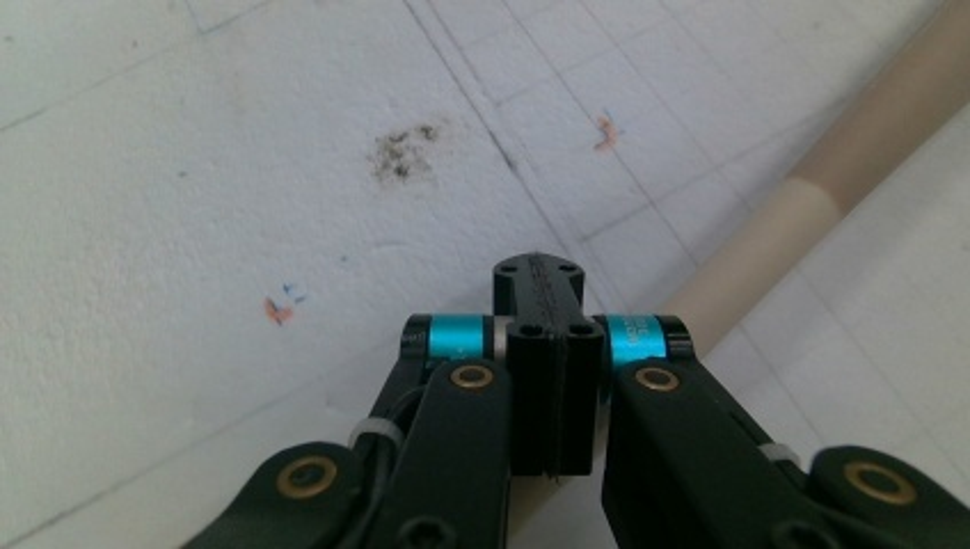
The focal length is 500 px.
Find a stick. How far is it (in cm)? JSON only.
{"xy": [804, 218], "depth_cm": 11.6}
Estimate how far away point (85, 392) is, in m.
0.123
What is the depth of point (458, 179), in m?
0.133
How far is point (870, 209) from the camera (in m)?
0.119
